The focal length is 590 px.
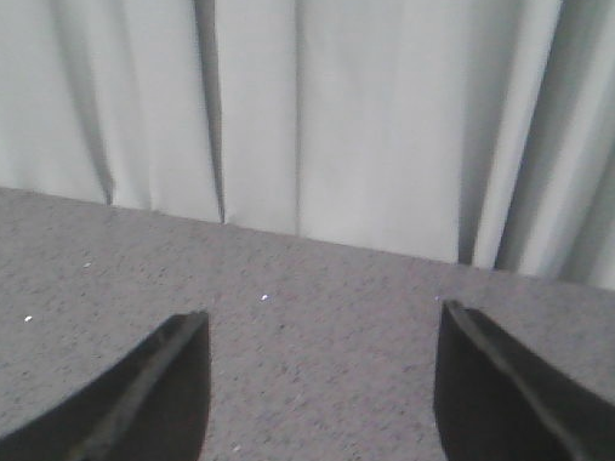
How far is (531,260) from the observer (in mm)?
694

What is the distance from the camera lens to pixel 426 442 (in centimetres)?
47.9

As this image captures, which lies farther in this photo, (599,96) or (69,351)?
(599,96)

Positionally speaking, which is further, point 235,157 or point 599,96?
point 235,157

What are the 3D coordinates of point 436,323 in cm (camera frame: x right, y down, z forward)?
(12.9, 9.3, 59.8)

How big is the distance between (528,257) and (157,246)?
42.6 cm

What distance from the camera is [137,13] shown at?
22.77 inches

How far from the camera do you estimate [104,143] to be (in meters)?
0.69

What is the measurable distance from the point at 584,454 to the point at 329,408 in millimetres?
447

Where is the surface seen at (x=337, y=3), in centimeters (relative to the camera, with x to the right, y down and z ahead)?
(2.9, -21.9, 56.7)

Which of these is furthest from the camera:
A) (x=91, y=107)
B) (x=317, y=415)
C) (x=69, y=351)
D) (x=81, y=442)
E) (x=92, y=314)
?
(x=91, y=107)

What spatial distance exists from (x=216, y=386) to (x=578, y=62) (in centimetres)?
45.8

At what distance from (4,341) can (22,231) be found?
171 millimetres

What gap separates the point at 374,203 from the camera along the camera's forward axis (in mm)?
670

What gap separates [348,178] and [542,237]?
0.758 ft

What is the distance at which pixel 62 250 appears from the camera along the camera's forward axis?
0.64 m

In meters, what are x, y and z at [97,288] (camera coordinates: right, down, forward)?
(-0.206, 0.056, 0.597)

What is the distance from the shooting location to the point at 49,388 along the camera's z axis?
1.608 feet

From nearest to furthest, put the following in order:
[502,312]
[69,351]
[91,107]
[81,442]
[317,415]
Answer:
[81,442] → [317,415] → [69,351] → [502,312] → [91,107]

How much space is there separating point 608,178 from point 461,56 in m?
0.23

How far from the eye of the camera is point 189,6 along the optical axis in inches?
22.62

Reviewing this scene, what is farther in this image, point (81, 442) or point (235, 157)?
point (235, 157)

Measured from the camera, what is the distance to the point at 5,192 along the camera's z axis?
0.72 m
